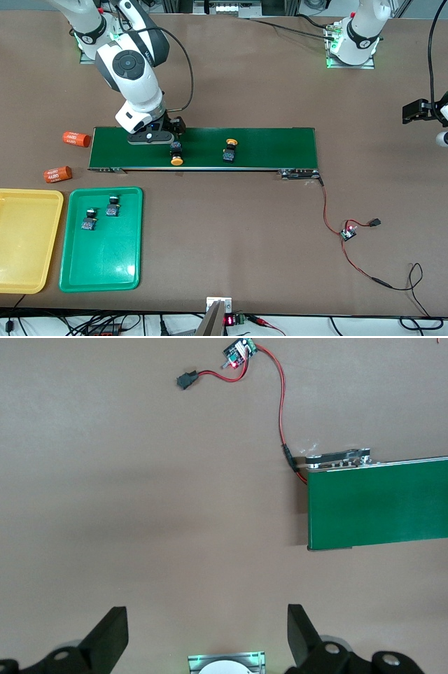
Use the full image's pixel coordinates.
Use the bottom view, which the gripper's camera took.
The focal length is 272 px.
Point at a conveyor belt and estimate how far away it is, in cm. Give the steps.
Location: (378, 507)
Edge pixels: (366, 448), (376, 544)
Size in pixels = sqrt((376 - 366)**2 + (544 - 448)**2) = 97 px
Actual size ~ 17.8 cm
Distance = focal length * actual size / size in pixels = 272 * 17.8 / 97 = 49.9 cm
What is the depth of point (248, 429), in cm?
51.0
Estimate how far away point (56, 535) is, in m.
0.58
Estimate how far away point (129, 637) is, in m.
0.67
